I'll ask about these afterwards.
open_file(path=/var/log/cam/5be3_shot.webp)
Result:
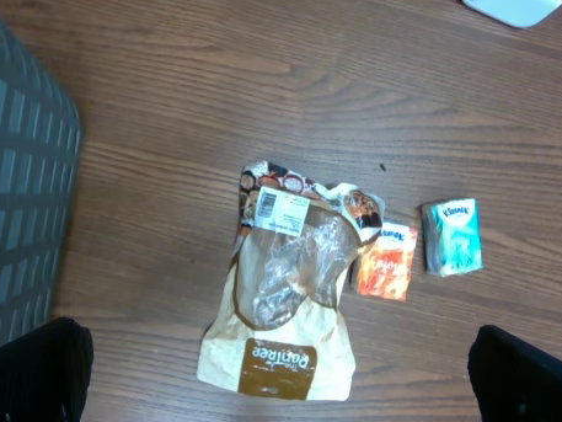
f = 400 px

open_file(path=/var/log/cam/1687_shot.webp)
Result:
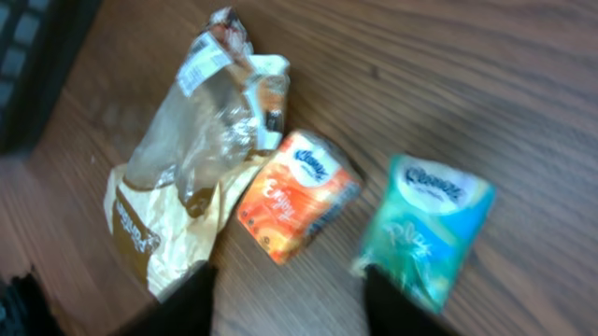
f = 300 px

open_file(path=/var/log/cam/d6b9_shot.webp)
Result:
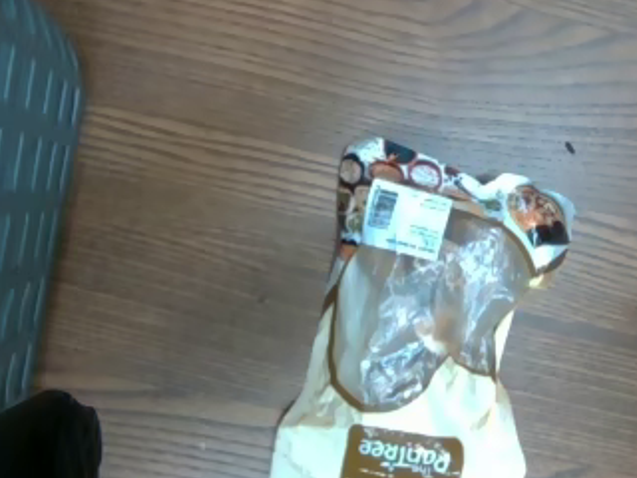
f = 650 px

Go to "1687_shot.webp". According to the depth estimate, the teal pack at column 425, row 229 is 6 in from the camera.
